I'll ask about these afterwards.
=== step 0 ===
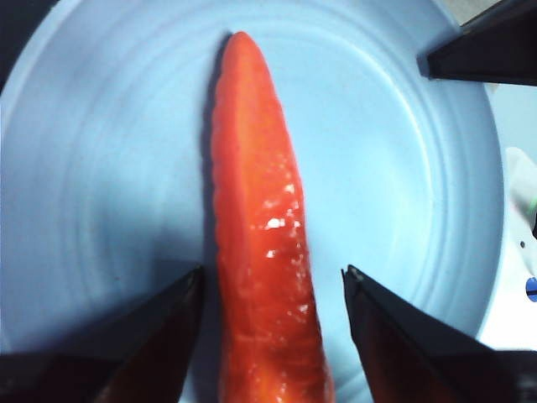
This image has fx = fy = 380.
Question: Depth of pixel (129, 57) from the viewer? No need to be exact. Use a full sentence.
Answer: Pixel (129, 57) is at a depth of 5 inches.

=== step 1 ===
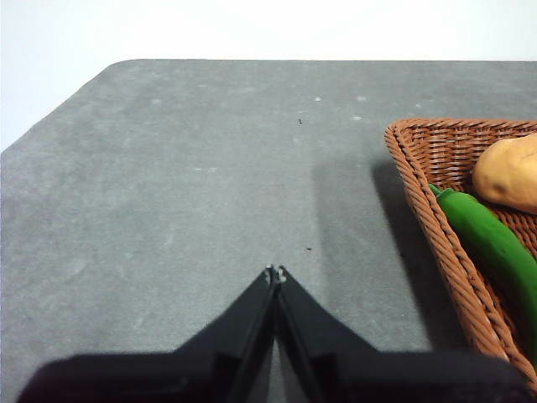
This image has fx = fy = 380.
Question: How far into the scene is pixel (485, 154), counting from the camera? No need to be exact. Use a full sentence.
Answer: Pixel (485, 154) appears at a camera distance of 13 inches.

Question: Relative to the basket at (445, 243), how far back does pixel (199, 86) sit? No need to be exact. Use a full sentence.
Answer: Along the optical axis, pixel (199, 86) is offset behind the basket at (445, 243) by 15 inches.

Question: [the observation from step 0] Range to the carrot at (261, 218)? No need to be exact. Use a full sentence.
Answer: By my estimate, the carrot at (261, 218) is 5 inches from the camera.

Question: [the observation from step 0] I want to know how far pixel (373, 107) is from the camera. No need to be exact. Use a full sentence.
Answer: The picture puts pixel (373, 107) at a depth of 7 inches.

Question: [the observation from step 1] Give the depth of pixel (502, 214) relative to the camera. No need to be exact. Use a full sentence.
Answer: The range from the camera to pixel (502, 214) is 13 inches.

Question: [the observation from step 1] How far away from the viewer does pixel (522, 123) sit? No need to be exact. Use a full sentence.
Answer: The camera is separated from pixel (522, 123) by 14 inches.

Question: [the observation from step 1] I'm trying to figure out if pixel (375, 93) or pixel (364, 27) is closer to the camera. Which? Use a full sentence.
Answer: For pixel (375, 93) versus pixel (364, 27), closer to the camera is pixel (375, 93).

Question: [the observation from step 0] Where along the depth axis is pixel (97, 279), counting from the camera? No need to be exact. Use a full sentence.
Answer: The distance between the camera and pixel (97, 279) comes out to 5 inches.

